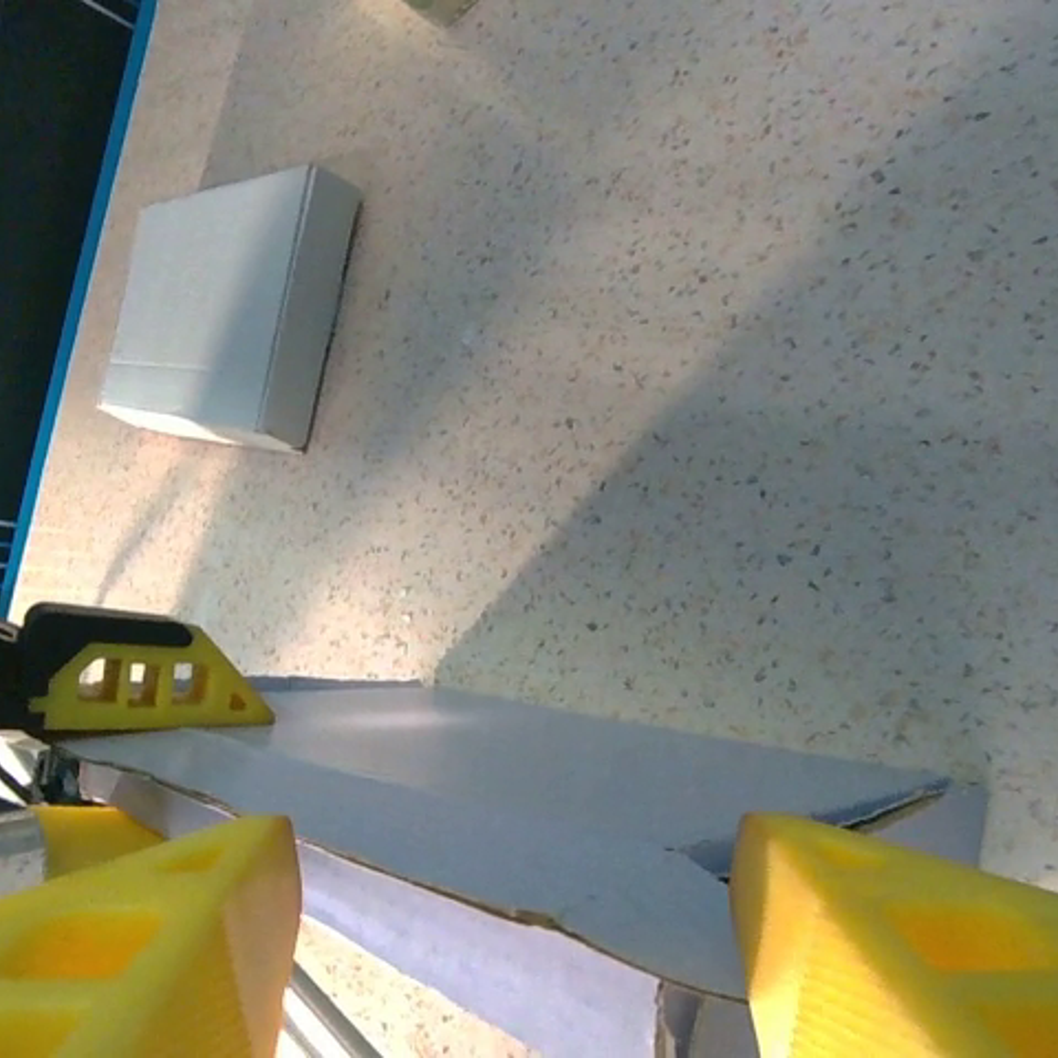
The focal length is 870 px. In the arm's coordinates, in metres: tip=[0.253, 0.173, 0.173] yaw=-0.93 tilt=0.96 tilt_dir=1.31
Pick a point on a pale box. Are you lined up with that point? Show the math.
Pale box: at (223, 309)
Spot straight below the gripper: (914, 798)
Gap right in the picture ≈ -0.310 m
Gap up in the picture ≈ 0.231 m
Picture right, in the arm's axes = (cos(yaw), sin(yaw)) = (cos(-0.93), sin(-0.93)) = (0.598, -0.802)
Picture up, in the arm's axes = (-sin(yaw), cos(yaw)) = (0.802, 0.598)
Move = gap right × picture right + gap up × picture up = -0.310 × (0.598, -0.802) + 0.231 × (0.802, 0.598) = (0.000, 0.387) m
Target = tip + move = (0.253, 0.173) + (0.000, 0.387) = (0.253, 0.560) m
Distance to move = √(0.000² + 0.387²) = 0.387 m
Lined up (within 0.02 m)? 0.387 ≥ 0.02, so no
